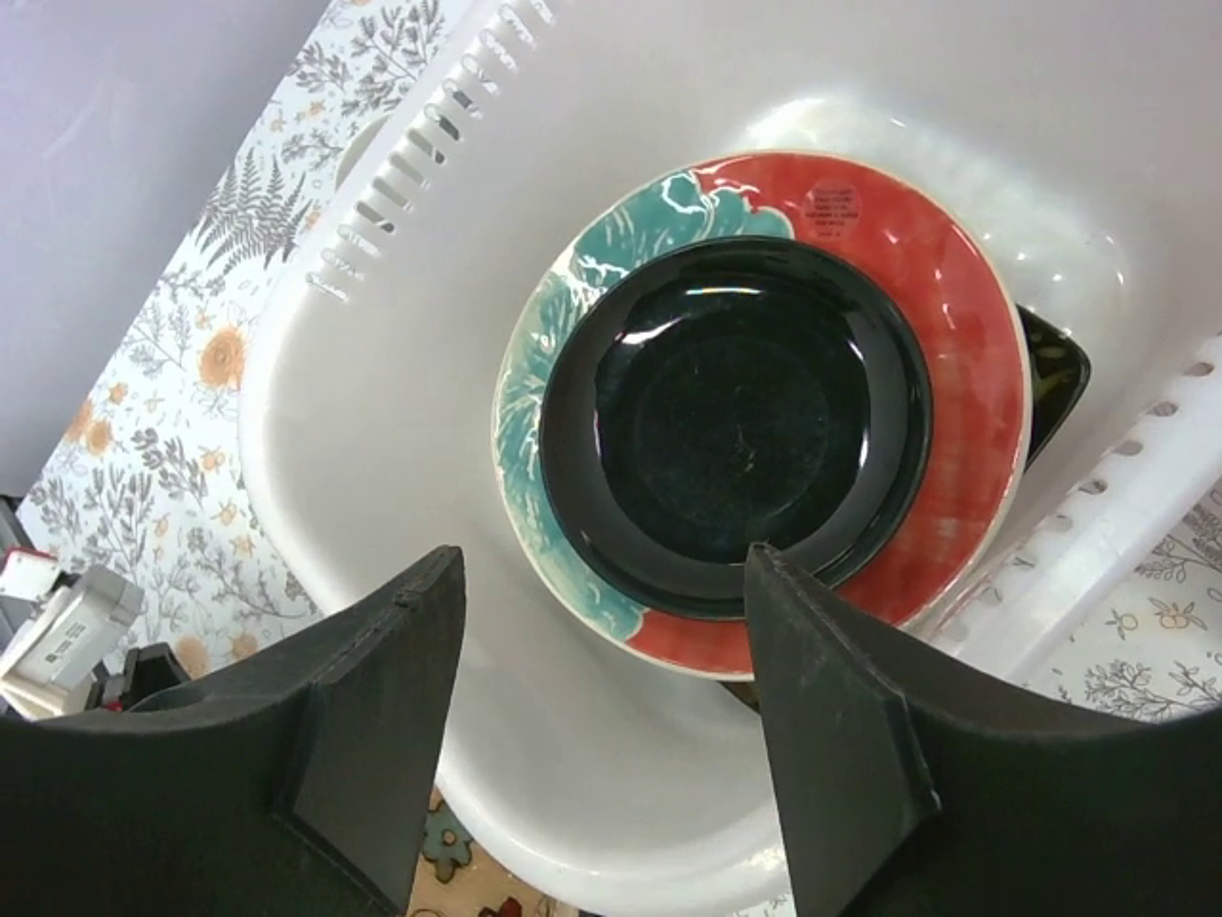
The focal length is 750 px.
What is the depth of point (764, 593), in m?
0.13
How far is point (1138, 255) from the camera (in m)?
0.30
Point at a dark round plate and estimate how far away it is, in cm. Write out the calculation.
Pixel: (736, 400)
Edge pixels: (547, 490), (922, 358)
Size in pixels = √((922 - 547)² + (490 - 358)²) = 398 px
Real size ≈ 14.7 cm
Distance from the camera = focal length × real size / size in pixels = 750 × 14.7 / 398 = 27.7 cm
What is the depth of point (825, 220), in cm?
30.7
